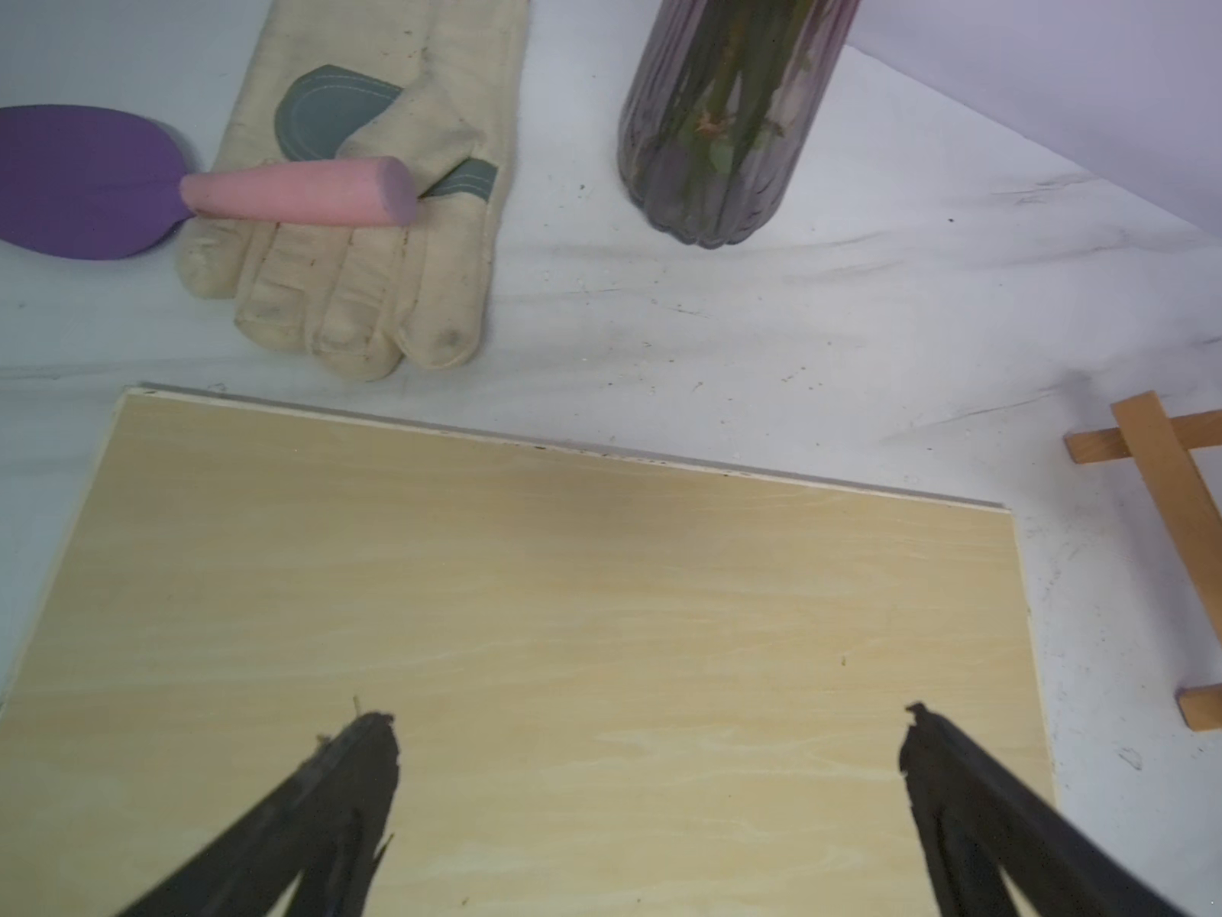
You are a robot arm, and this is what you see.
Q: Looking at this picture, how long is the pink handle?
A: 0.101 m
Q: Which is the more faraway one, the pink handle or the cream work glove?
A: the cream work glove
